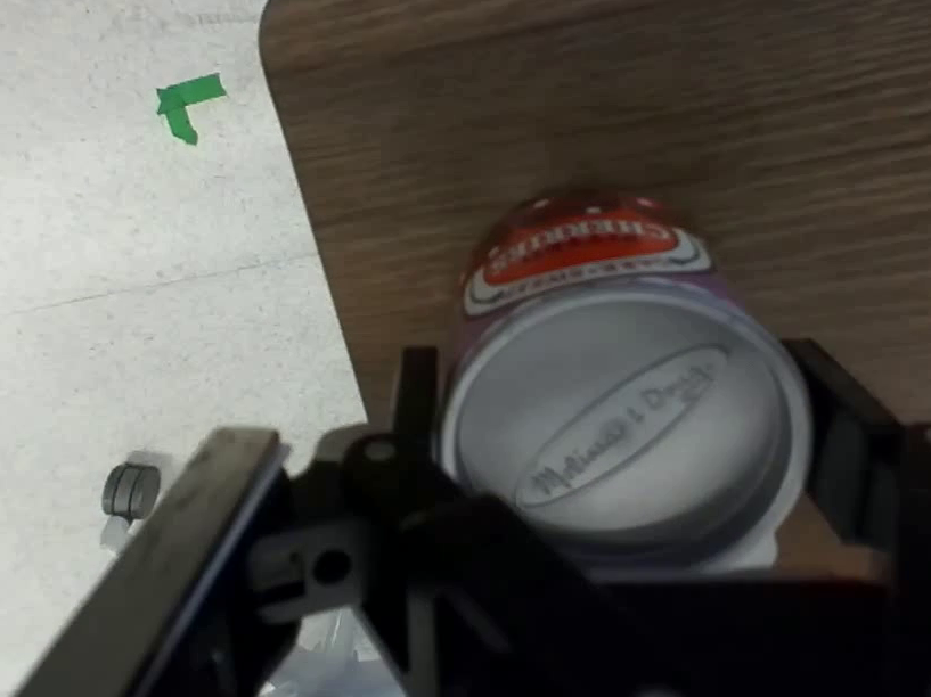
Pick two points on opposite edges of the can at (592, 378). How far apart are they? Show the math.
Physical size ≈ 6.0 cm
Edge pixels: (454, 356), (811, 415)
Size in pixels = √((811 − 454)² + (415 − 356)²) = 362 px
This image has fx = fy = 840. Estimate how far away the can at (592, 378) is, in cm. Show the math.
Distance = focal length × physical size / size in pixels = 840 × 6.0 / 362 = 13.9 cm
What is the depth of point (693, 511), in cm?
14.7
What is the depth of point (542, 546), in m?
0.092
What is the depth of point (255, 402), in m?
1.042
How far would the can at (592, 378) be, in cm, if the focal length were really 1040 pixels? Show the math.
Distance = focal length × physical size / size in pixels = 1040 × 6.0 / 362 = 17.2 cm
